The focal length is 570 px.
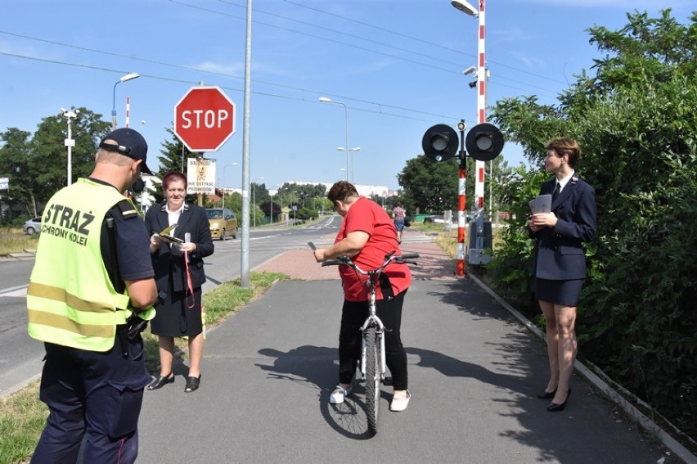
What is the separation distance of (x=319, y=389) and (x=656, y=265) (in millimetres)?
2747

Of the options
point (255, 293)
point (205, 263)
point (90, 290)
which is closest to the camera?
point (90, 290)

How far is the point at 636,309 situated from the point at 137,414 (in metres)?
3.49

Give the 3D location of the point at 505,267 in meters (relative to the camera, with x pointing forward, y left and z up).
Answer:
(7.88, -2.16, -0.48)

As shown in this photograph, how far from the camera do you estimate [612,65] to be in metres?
7.56

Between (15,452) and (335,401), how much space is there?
2.11 metres

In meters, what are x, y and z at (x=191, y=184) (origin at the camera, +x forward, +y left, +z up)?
(10.16, 2.77, 0.84)

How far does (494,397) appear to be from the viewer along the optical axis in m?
4.54

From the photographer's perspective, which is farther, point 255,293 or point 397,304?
point 255,293

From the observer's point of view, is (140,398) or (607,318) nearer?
(140,398)

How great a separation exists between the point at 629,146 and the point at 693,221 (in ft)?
5.91

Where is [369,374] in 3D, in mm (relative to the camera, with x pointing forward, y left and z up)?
(3949, -143, -978)

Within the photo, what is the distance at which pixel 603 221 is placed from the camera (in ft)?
17.5

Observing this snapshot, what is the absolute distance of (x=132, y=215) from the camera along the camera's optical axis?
7.90ft

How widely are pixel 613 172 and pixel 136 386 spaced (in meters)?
4.66

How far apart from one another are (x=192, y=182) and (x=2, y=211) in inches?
2414

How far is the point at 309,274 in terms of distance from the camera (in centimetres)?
1262

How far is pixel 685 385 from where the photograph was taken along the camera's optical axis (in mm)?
3531

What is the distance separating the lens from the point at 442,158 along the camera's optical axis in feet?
36.1

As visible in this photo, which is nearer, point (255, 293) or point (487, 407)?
point (487, 407)

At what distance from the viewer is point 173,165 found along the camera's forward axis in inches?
1237

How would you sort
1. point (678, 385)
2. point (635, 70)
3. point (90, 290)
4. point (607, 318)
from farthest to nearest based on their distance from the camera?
point (635, 70), point (607, 318), point (678, 385), point (90, 290)

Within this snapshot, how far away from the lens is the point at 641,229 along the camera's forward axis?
452 cm
